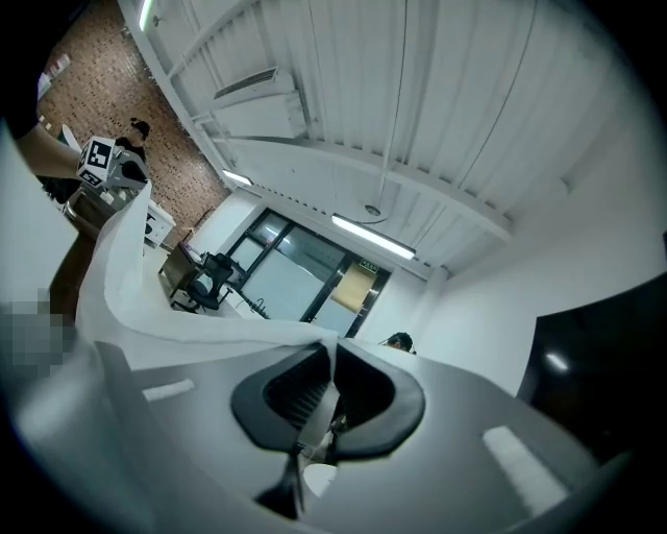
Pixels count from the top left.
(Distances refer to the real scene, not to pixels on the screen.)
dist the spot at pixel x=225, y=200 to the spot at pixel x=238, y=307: 332 centimetres
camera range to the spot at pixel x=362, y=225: 194 centimetres
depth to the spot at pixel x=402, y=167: 133 centimetres
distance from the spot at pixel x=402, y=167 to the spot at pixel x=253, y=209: 358 centimetres
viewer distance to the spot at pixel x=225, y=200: 390 centimetres
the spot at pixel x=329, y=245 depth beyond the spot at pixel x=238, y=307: 100 centimetres
